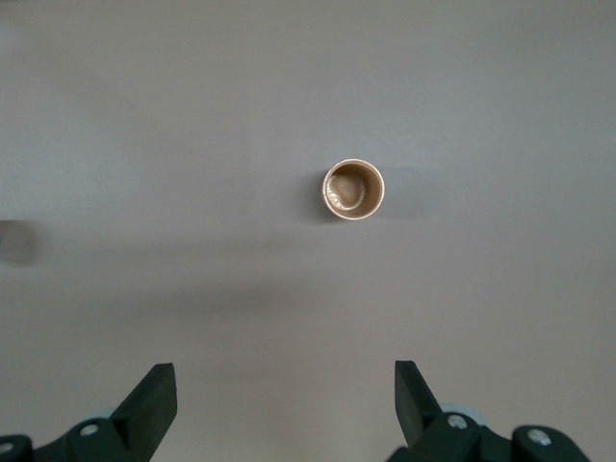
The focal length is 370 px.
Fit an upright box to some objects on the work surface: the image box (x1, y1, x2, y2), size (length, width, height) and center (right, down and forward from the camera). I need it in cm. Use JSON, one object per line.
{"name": "brown cup", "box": [321, 159, 385, 220], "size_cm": [8.4, 8.1, 10.0], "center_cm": [6.4, -6.0, 56.1]}

